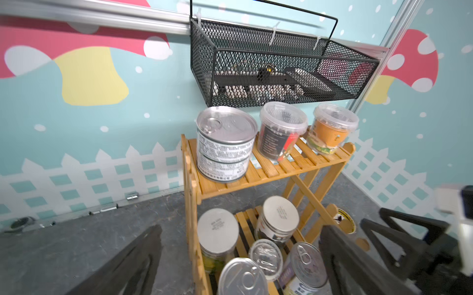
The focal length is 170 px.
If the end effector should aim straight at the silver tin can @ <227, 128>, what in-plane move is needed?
The offset is 0.013 m left and 0.016 m up.
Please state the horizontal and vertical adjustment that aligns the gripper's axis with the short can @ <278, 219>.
The in-plane displacement from the gripper axis to the short can @ <278, 219> amounts to 0.087 m right and 0.215 m down.
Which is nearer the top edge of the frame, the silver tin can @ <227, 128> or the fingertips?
The silver tin can @ <227, 128> is closer to the top edge than the fingertips.
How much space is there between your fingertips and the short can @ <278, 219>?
I'd put it at 0.299 m.
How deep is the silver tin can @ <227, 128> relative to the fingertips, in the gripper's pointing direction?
Around 0.115 m forward.
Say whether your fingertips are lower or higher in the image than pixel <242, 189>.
In the image, the fingertips appear lower than pixel <242, 189>.
